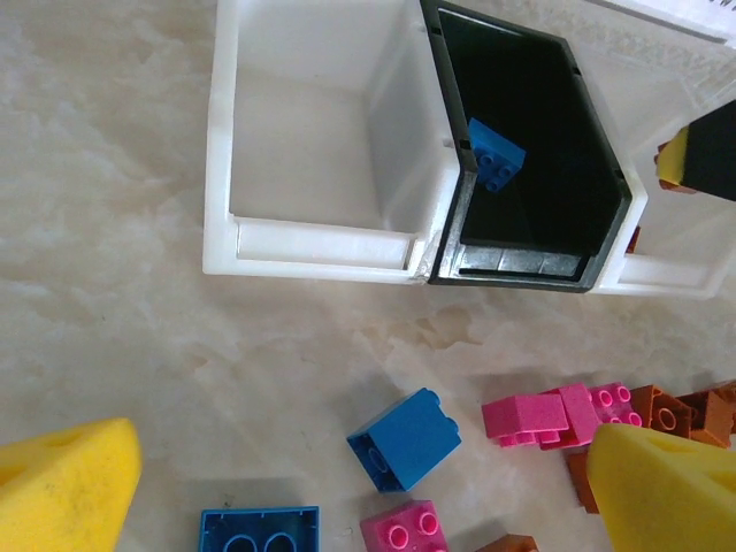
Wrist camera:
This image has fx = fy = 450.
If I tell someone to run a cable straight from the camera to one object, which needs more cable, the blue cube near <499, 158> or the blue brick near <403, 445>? the blue cube
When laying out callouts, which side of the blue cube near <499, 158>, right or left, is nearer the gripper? left
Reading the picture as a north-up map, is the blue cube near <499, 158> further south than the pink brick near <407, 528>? no
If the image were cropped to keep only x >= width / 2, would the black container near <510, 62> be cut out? no
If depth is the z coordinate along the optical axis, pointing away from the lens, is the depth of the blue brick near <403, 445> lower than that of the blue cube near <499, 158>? yes
